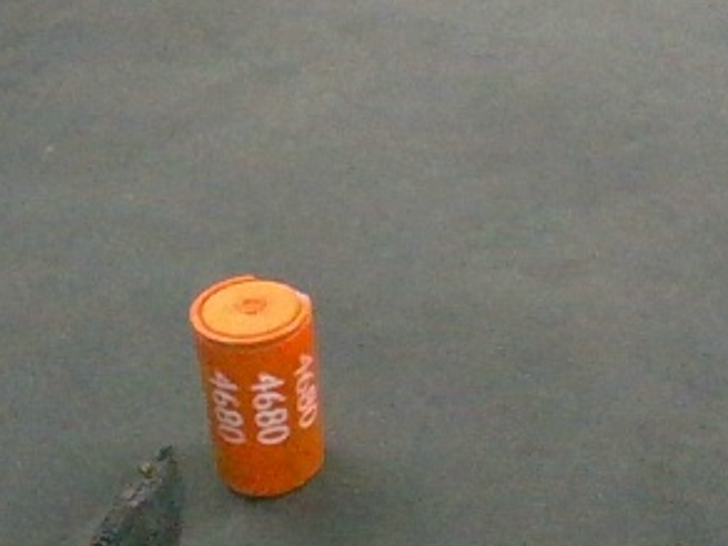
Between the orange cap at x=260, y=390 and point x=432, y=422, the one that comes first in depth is the orange cap at x=260, y=390.
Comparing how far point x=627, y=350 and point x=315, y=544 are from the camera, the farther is point x=627, y=350.
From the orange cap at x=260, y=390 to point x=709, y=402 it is 22 cm.
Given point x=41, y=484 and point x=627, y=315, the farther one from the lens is point x=627, y=315.
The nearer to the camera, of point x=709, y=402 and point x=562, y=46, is point x=709, y=402.
